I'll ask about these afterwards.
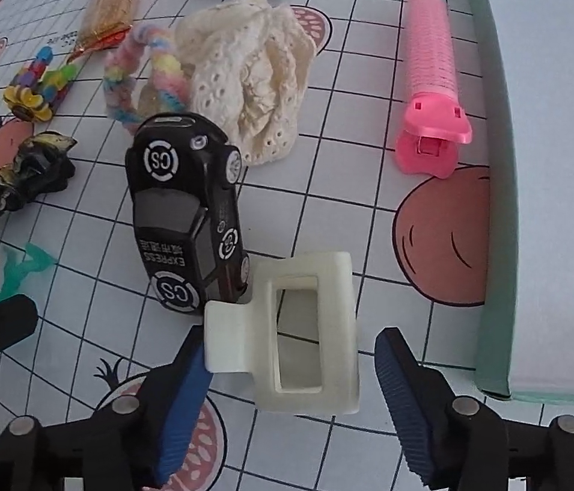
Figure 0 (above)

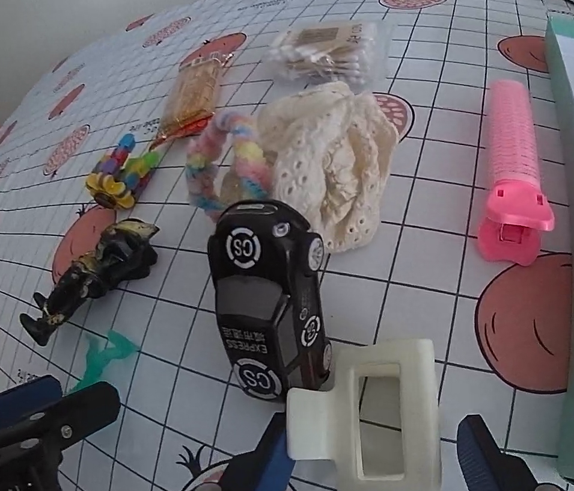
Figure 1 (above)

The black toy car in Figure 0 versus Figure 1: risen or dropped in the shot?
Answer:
Risen.
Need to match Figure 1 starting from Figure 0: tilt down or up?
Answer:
Up.
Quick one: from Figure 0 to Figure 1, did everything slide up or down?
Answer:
Down.
